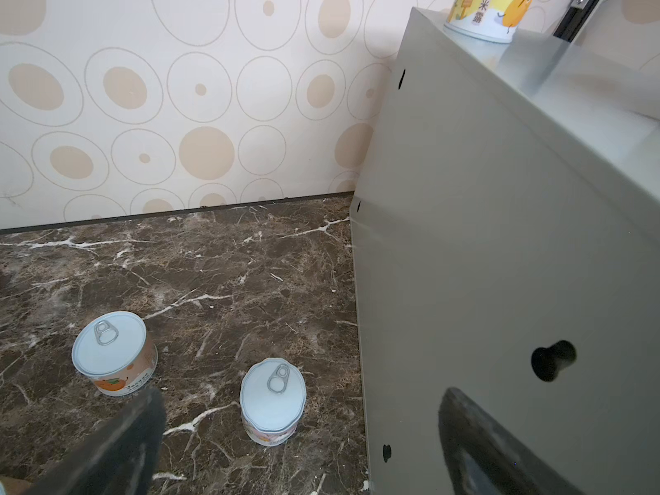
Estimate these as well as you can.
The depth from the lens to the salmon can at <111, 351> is 29 centimeters.
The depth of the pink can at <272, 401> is 30 centimeters.
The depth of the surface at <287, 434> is 32 centimeters.
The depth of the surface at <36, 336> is 33 centimeters.
